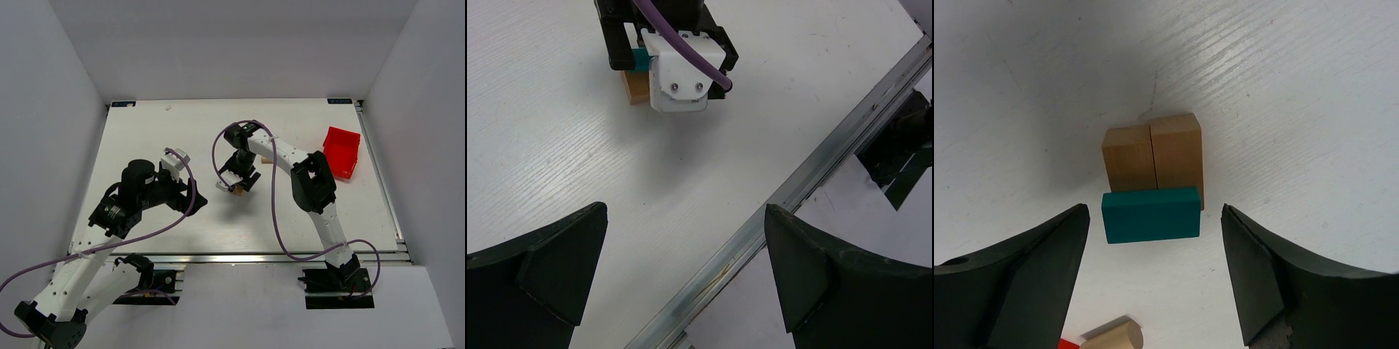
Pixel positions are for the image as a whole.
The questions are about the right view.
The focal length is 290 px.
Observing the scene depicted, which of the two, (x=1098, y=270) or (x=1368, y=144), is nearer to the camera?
(x=1368, y=144)

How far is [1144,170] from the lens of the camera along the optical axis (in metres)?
0.14

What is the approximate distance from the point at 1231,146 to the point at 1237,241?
0.231 ft

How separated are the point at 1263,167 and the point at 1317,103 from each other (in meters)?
0.05

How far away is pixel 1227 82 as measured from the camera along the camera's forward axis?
0.499ft

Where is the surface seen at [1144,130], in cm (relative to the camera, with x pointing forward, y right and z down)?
(15.1, -1.1, -2.6)

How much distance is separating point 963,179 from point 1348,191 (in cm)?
24.8

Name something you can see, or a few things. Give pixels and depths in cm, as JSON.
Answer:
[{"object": "pale cylinder", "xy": [1113, 336], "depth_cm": 23.4}, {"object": "teal block", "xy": [1151, 215], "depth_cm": 14.5}]

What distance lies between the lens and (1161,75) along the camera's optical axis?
0.483 feet

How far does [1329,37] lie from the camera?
0.14 m

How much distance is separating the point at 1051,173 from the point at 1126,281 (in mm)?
104

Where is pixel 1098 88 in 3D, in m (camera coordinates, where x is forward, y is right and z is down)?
(0.148, -0.036, -0.047)

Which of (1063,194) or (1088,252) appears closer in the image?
(1063,194)

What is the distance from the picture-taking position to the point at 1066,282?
0.12m

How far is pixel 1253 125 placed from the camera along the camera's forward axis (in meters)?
0.17

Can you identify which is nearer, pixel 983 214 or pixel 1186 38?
pixel 1186 38

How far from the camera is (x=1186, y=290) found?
0.760ft

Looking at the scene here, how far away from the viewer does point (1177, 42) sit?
0.460 feet
